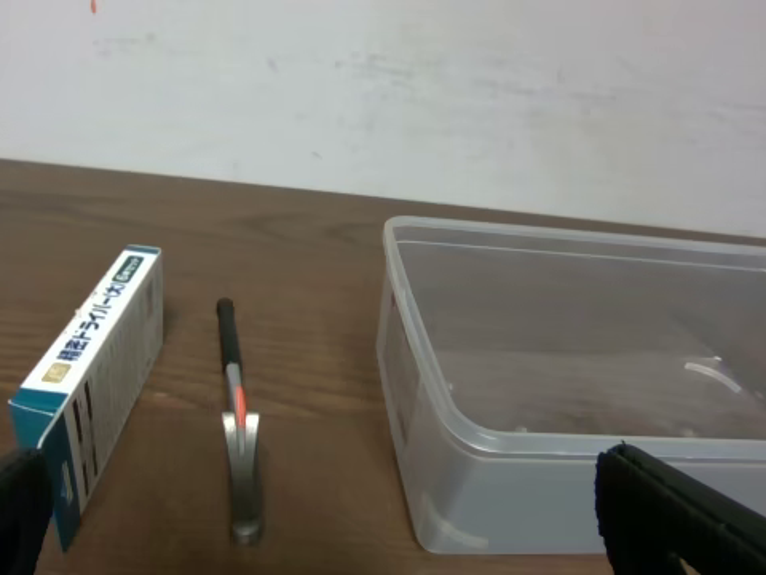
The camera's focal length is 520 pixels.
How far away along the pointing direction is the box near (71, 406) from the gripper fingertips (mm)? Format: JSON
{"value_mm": 98}
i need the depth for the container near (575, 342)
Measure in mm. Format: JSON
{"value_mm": 406}
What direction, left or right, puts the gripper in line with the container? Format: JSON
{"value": "right"}
